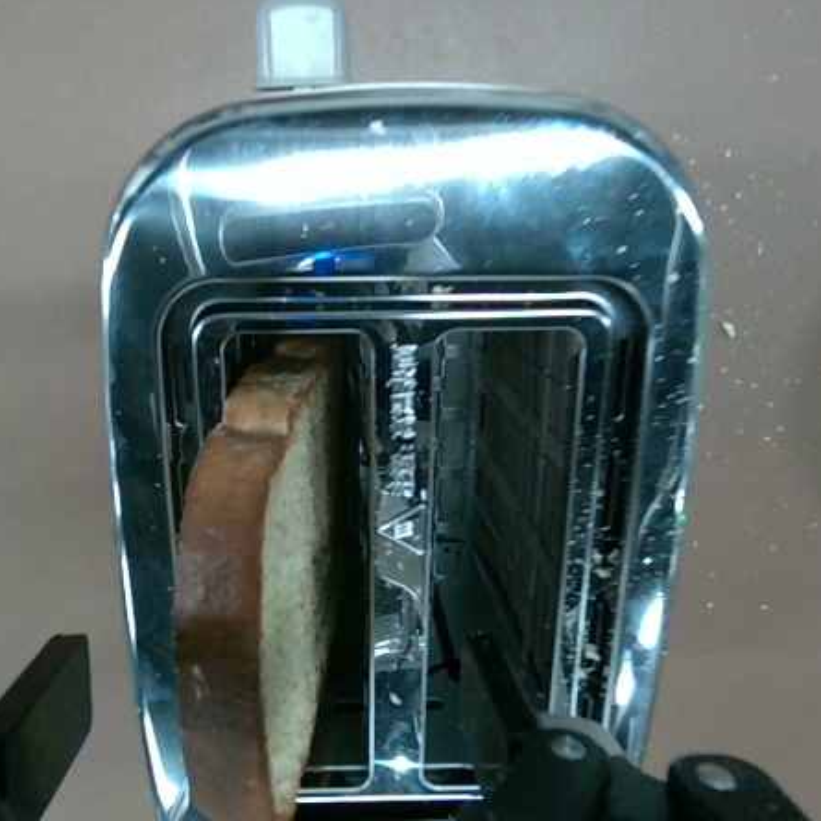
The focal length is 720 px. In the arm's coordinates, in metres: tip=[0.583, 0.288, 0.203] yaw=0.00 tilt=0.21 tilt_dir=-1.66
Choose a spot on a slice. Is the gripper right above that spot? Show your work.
Slice: pixel (251, 607)
Going straight down, the gripper lands at: (276, 656)
Gap right in the picture ≈ -0.002 m
Gap up in the picture ≈ 0.024 m
Picture right, in the arm's axes = (cos(yaw), sin(yaw)) = (cos(0.00), sin(0.00)) = (1.000, 0.000)
Picture up, in the arm's axes = (-sin(yaw), cos(yaw)) = (0.000, 1.000)
Move = gap right × picture right + gap up × picture up = -0.002 × (1.000, 0.000) + 0.024 × (0.000, 1.000) = (-0.002, 0.024) m
Goal = tip + move = (0.583, 0.288) + (-0.002, 0.024) = (0.581, 0.312) m
Length of the move = √((-0.002)² + 0.024²) = 0.024 m
Lined up (within 0.02 m)? 0.024 ≥ 0.02, so no
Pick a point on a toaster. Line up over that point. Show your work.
Toaster: pixel (493, 244)
Going straight down, the gripper lands at: (276, 656)
Gap right in the picture ≈ 0.051 m
Gap up in the picture ≈ 0.089 m
Picture right, in the arm's axes = (cos(yaw), sin(yaw)) = (cos(0.00), sin(0.00)) = (1.000, 0.000)
Picture up, in the arm's axes = (-sin(yaw), cos(yaw)) = (0.000, 1.000)
Move = gap right × picture right + gap up × picture up = 0.051 × (1.000, 0.000) + 0.089 × (0.000, 1.000) = (0.051, 0.089) m
Goal = tip + move = (0.583, 0.288) + (0.051, 0.089) = (0.634, 0.377) m
Length of the move = √(0.051² + 0.089²) = 0.103 m
Lined up already (within 0.02 m)? 0.103 ≥ 0.02, so no
